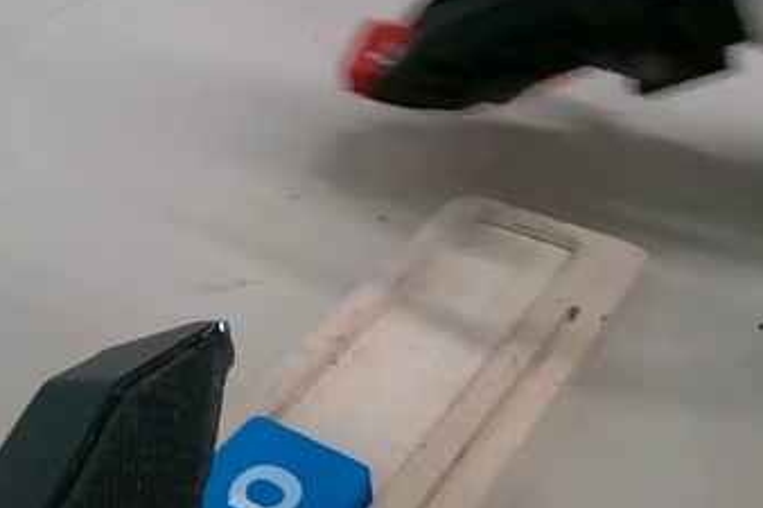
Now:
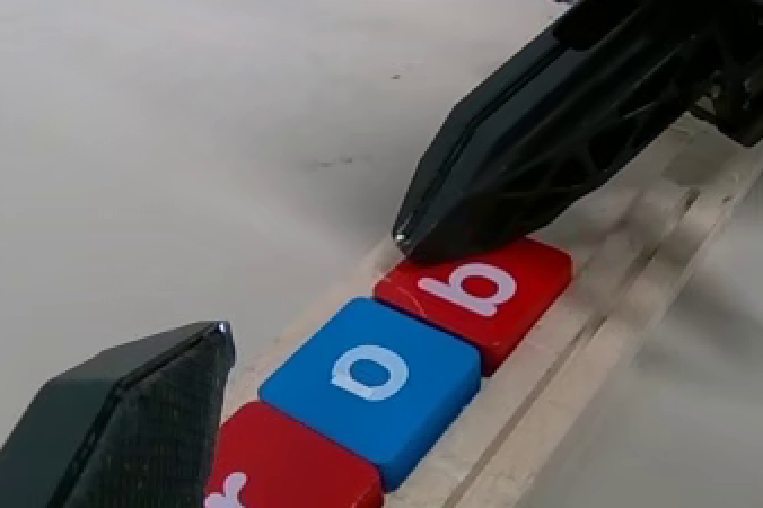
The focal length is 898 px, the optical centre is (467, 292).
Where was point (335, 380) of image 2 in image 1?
[232, 501]
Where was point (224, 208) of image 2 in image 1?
[129, 323]
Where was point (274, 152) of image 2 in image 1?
[181, 267]
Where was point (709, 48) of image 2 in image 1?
moved
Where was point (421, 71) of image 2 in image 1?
[328, 190]
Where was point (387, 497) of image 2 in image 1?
out of view
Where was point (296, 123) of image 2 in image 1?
[205, 238]
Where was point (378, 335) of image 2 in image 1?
[275, 455]
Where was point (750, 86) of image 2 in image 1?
moved
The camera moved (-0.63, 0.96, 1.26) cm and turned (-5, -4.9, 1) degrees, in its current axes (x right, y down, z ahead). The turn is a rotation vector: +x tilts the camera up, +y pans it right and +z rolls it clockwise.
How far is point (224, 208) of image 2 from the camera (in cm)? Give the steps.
In image 1: (129, 323)
Lens distortion: small
Without the rotation = (129, 323) rotated by (5, 4.9, -1) degrees = (214, 250)
Shift in y = 250 - 208 = 42 px
Pixels from centre = 250 - 292 = -42 px
Depth = (focal length · move down - pixels from centre · move ahead) / shift = (898 · 0.96 - (-42) · 1.26) / 42 = (862.08 - (-52.92)) / 42 = 915 / 42 = 21.8 cm
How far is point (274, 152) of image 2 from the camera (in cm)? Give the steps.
In image 1: (181, 267)
Lens distortion: small
Without the rotation = (181, 267) rotated by (5, 4.9, -1) degrees = (261, 194)
Shift in y = 194 - 152 = 42 px
Pixels from centre = 194 - 292 = -98 px
Depth = (focal length · move down - pixels from centre · move ahead) / shift = (898 · 0.96 - (-98) · 1.26) / 42 = (862.08 - (-123.48)) / 42 = 985.56 / 42 = 23.5 cm
